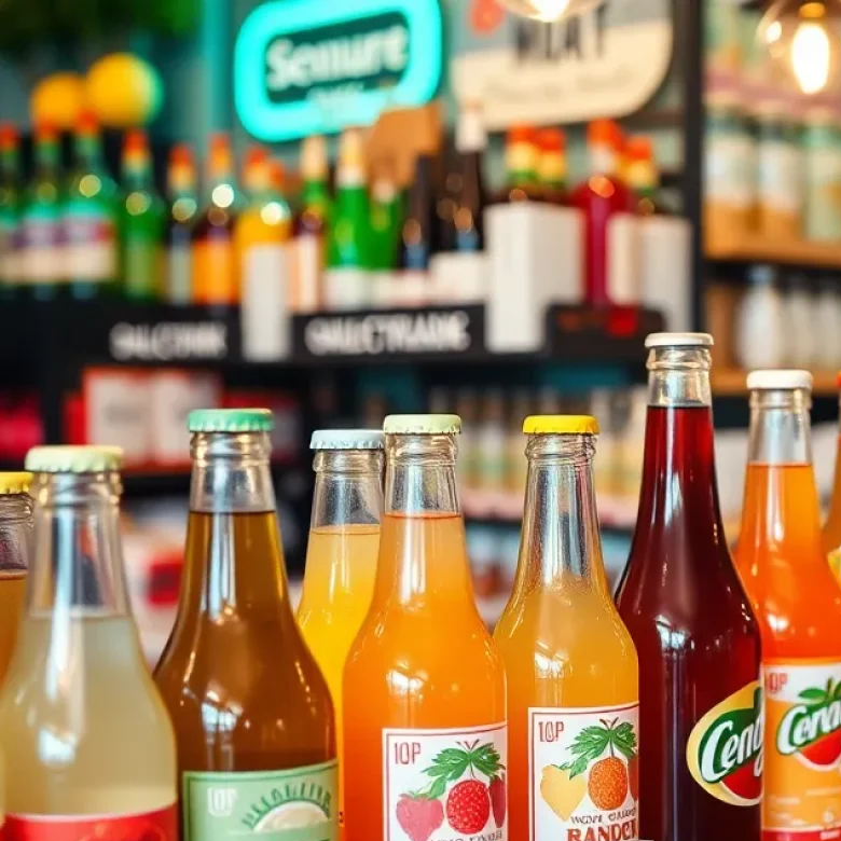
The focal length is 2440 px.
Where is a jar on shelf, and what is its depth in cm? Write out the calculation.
Position in the image: (731, 163)
Edge pixels: (724, 98), (739, 232)
Span in the image = √((739 - 724)² + (232 - 98)²) = 135 px
Actual span ≈ 15.1 cm
Distance = focal length · actual span / span in the image = 2440 · 15.1 / 135 = 272.9 cm
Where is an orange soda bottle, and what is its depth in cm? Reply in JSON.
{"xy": [423, 745], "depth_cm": 93.5}
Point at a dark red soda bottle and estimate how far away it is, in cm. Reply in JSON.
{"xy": [692, 660], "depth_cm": 103.2}
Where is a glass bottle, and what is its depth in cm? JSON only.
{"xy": [251, 763], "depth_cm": 89.9}
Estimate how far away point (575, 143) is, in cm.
297.7
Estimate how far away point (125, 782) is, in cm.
86.6
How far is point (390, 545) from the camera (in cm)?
97.1
